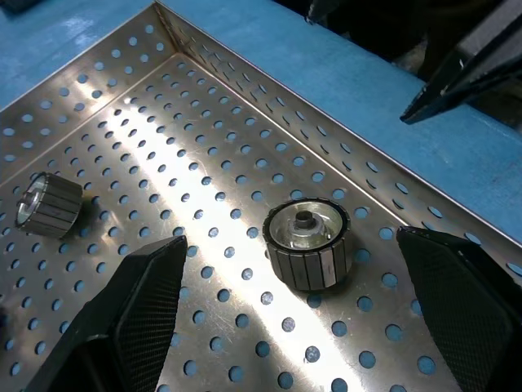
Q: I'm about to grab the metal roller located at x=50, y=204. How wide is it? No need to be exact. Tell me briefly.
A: Just about 32 millimeters.
